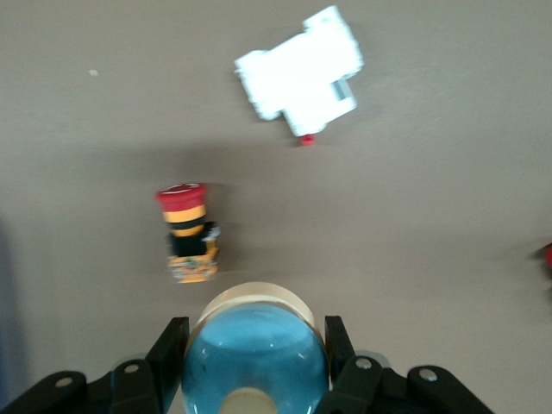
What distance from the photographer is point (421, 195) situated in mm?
275

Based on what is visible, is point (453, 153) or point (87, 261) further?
point (87, 261)

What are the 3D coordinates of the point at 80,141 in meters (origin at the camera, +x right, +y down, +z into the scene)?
(-0.165, -0.056, 0.277)

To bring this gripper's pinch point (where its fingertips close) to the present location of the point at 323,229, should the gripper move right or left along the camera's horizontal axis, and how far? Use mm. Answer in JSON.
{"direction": "right", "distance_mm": 49}

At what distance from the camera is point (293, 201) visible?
0.925 feet

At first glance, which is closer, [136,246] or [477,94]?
[477,94]

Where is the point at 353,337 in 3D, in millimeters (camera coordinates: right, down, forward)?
(70, 120, 308)

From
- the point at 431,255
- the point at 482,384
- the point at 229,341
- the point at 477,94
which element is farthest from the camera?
the point at 482,384

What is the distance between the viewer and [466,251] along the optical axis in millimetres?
284

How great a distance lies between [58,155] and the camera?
28.0 centimetres

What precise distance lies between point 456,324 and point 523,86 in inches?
8.12

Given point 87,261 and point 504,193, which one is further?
point 87,261

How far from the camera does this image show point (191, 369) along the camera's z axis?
0.125 metres

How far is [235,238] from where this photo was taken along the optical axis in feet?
0.954

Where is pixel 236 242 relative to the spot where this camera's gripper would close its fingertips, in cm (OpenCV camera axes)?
(-2.5, -3.0, 12.8)

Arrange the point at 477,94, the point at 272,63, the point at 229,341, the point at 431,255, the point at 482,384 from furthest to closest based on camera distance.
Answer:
the point at 482,384 → the point at 431,255 → the point at 477,94 → the point at 272,63 → the point at 229,341

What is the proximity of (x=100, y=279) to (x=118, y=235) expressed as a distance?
4.8cm

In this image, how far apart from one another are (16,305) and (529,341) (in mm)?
479

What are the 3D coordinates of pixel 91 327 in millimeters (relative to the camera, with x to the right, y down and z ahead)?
(-178, 114, 317)

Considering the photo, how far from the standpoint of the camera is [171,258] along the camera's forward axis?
0.270m

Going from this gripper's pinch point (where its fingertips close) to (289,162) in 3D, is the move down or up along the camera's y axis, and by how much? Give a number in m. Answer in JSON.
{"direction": "up", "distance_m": 0.097}

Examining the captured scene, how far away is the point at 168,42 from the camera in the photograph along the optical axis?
25.6 cm

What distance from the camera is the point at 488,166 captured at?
0.268m

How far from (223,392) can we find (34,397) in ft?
0.184

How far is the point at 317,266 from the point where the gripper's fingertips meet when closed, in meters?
0.138

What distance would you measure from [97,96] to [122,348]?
0.232 meters
